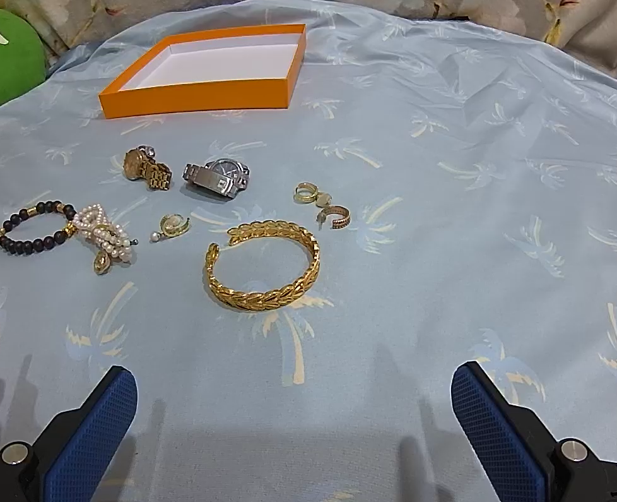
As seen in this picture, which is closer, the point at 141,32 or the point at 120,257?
the point at 120,257

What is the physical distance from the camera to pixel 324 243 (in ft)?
0.691

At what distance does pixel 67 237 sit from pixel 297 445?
0.191 meters

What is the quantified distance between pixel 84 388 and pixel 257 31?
0.494 metres

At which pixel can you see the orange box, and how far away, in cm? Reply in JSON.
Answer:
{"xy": [202, 87], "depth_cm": 34.0}

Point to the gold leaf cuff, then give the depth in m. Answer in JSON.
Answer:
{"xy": [263, 273], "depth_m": 0.193}

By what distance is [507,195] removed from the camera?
247mm

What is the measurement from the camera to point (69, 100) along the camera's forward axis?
1.371ft

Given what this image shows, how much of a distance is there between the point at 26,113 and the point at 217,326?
47.6 centimetres

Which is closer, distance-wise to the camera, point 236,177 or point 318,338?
point 318,338

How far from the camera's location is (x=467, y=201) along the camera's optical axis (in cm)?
24.0

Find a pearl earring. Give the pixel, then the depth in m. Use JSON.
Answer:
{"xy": [171, 226], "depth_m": 0.222}

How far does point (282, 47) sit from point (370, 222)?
0.376 metres

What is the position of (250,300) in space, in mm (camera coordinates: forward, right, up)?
(175, -26, -22)

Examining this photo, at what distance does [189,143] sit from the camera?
1.005 feet

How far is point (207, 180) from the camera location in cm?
23.7

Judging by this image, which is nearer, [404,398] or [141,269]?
[404,398]

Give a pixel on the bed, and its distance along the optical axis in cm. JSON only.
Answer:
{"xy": [514, 242], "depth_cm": 21.1}

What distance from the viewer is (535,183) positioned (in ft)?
0.860

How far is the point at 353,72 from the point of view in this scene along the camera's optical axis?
432 mm

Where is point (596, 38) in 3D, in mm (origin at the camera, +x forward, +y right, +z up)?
(470, 509, 375)
